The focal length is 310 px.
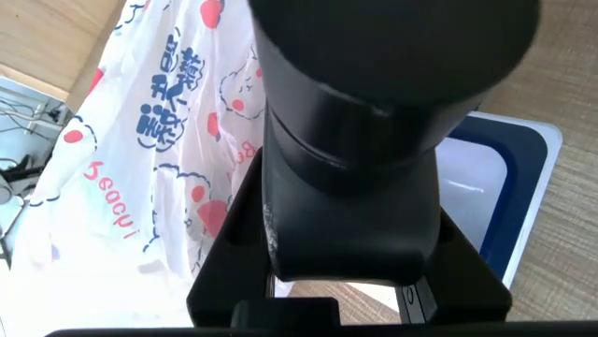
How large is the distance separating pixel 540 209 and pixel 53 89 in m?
0.733

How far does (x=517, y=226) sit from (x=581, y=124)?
0.234 ft

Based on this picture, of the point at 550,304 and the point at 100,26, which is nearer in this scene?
the point at 550,304

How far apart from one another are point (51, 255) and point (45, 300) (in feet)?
0.132

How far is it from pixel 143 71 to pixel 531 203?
0.297 metres

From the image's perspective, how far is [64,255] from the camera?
23.8 centimetres

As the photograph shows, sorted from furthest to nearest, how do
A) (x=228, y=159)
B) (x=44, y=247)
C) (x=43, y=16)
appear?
(x=43, y=16), (x=228, y=159), (x=44, y=247)

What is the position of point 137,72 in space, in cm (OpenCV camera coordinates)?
(-13.6, -8.0, 26.0)

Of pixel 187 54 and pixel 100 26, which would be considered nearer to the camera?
pixel 187 54

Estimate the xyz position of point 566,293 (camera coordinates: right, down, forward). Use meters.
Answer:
(0.138, 0.065, 0.154)

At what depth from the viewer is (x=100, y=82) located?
0.806ft

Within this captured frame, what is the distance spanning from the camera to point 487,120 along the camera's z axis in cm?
18.8

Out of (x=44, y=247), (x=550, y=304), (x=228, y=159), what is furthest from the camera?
(x=228, y=159)

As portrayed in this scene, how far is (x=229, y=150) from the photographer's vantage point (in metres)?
0.301

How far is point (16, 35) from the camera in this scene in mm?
506

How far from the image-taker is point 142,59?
26.0 cm

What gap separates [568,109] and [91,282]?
1.190 feet

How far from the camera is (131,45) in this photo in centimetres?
25.5

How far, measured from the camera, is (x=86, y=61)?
0.577 m

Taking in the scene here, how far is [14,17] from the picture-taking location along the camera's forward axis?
1.631ft

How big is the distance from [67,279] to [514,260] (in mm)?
316

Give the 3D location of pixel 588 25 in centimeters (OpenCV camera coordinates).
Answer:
(18.0, -8.6, 18.8)
